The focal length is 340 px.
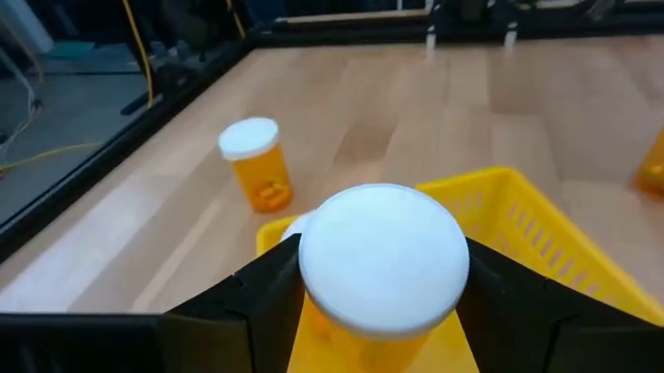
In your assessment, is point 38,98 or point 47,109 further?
point 38,98

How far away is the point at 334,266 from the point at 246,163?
17.9 cm

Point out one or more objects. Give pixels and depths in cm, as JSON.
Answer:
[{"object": "basket", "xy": [540, 233], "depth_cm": 17.4}]

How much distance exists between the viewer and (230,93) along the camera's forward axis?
464 millimetres

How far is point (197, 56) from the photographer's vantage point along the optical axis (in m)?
3.343

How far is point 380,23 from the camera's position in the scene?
547 millimetres

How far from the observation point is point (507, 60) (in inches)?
16.84

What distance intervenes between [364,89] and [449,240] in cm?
36.6

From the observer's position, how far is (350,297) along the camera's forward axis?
7.3 cm

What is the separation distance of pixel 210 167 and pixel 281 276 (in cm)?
28.1

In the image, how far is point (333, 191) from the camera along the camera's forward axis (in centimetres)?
28.3

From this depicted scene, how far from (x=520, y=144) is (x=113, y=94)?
11.830 ft

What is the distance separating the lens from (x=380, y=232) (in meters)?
0.082

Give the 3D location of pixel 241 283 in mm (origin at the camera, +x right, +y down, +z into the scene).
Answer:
(-20, 20, 73)

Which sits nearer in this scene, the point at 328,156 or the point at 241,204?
the point at 241,204

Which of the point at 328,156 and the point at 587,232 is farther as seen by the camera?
the point at 328,156

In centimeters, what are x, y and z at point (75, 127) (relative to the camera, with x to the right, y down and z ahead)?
(-205.6, -49.9, 262.7)

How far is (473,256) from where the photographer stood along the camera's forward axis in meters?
0.086
